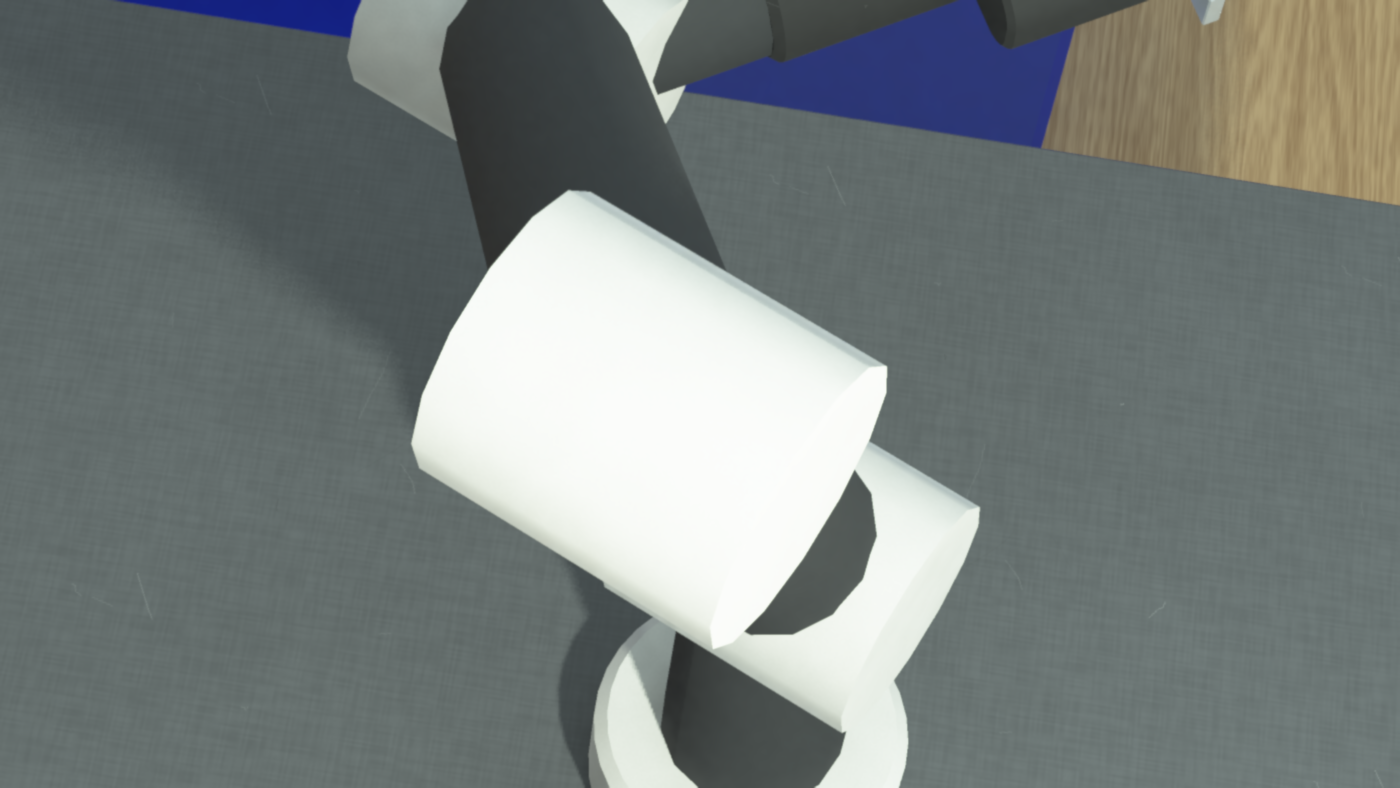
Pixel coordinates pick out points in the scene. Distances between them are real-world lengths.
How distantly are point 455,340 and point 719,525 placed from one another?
7.4 cm

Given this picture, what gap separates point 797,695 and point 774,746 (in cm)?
6.8

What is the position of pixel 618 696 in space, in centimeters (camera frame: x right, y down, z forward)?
(-2.6, 9.6, 124.9)

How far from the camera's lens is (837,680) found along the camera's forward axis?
1.12 metres

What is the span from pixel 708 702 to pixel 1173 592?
0.21 metres

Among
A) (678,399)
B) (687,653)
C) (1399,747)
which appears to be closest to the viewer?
(678,399)

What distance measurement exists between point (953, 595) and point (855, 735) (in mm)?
89

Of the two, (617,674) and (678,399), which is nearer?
(678,399)

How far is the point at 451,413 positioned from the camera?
0.90 meters

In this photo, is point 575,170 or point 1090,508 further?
point 1090,508

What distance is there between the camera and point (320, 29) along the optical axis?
7.575ft

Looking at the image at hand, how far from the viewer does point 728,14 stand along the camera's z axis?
3.950 ft

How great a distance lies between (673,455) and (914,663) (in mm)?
438

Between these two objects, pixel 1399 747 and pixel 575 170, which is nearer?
pixel 575 170

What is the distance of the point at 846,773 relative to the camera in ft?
4.08

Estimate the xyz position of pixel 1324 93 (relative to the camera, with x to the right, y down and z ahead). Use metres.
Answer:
(0.376, -0.181, 2.370)

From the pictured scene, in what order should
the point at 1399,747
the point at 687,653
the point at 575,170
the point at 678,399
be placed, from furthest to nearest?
the point at 1399,747 → the point at 687,653 → the point at 575,170 → the point at 678,399

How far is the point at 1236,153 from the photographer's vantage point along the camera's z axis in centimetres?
234.1

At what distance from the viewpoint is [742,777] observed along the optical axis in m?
1.22

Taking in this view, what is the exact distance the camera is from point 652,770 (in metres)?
1.24

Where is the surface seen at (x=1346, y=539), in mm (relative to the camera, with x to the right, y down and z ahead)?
(221, 50, 1345)

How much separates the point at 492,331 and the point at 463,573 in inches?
16.68

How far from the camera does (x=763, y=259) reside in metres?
1.38
